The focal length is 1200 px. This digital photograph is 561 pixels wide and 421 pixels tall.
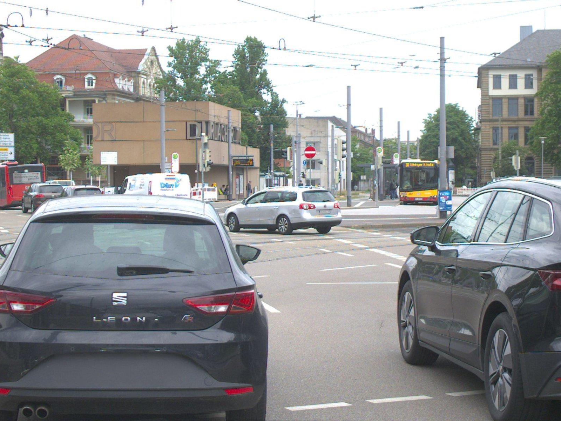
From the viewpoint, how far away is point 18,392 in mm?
6234

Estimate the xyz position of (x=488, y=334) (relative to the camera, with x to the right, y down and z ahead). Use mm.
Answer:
(1417, 838, 8229)

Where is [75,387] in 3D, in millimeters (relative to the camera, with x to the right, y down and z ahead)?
(-1062, 909, 6202)

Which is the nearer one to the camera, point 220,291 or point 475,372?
point 220,291

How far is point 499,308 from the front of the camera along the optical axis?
786cm

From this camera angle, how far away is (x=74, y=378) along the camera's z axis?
245 inches

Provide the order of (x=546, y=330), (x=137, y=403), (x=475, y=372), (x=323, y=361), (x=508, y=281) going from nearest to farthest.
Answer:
(x=137, y=403) → (x=546, y=330) → (x=508, y=281) → (x=475, y=372) → (x=323, y=361)

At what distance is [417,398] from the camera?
8942 millimetres

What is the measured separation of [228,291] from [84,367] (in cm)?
86

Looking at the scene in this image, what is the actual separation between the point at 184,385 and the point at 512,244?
3181 millimetres

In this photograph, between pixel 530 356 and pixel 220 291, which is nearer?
pixel 220 291

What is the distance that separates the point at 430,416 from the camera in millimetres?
8195

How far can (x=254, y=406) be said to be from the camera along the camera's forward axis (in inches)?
253

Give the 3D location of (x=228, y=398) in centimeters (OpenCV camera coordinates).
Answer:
(-27, 98, 632)

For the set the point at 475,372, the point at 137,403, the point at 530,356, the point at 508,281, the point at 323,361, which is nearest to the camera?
the point at 137,403

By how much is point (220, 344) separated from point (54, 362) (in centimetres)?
87

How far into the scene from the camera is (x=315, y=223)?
3685 centimetres

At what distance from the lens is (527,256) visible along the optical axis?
25.3 ft

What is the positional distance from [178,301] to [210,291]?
183 millimetres

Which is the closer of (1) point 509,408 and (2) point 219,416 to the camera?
(2) point 219,416

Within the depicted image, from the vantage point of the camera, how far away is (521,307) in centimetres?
740

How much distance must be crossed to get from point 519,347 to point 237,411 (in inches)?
86.3

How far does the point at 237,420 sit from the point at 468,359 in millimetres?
2613
